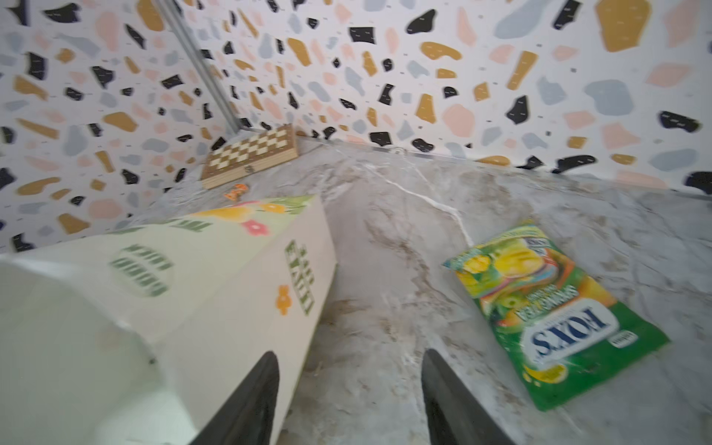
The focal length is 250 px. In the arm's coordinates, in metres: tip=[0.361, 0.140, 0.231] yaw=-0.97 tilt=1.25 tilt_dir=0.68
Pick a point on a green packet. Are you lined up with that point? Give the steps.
Green packet: pixel (569, 336)
Where the gripper would land if lowered vertically: (399, 436)
Gap right in the image ≈ 0.175 m
Gap up in the image ≈ 0.066 m
Image right, in the arm's axes = (cos(yaw), sin(yaw)) = (cos(-0.97), sin(-0.97)) = (0.565, -0.825)
Image up, in the arm's axes = (-sin(yaw), cos(yaw)) = (0.825, 0.565)
Move = gap right * image right + gap up * image up = 0.175 * (0.565, -0.825) + 0.066 * (0.825, 0.565) = (0.153, -0.107) m
New position = tip + move = (0.361, 0.140) + (0.153, -0.107) = (0.514, 0.033) m
Length of the move = sqrt(0.153^2 + (-0.107)^2) = 0.187 m
Lined up (within 0.02 m)? 0.187 >= 0.02, so no
